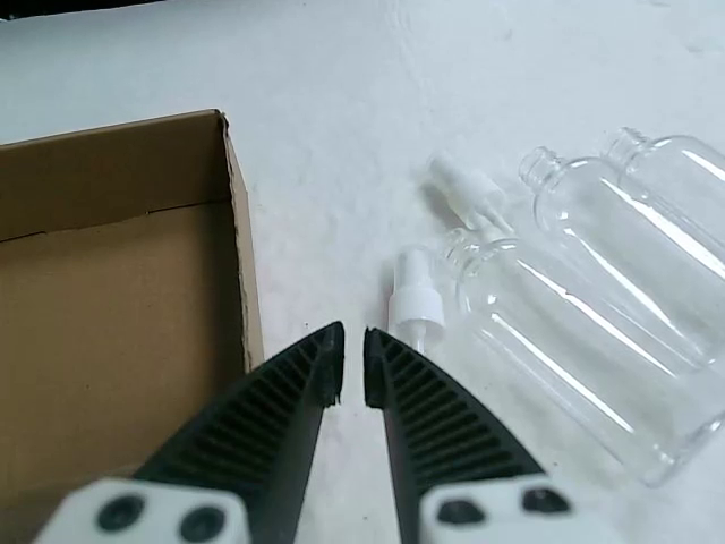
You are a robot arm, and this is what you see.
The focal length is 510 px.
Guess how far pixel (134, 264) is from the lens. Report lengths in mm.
261
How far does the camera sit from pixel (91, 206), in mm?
262
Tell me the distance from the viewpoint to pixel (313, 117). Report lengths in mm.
323
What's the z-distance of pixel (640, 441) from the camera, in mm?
199
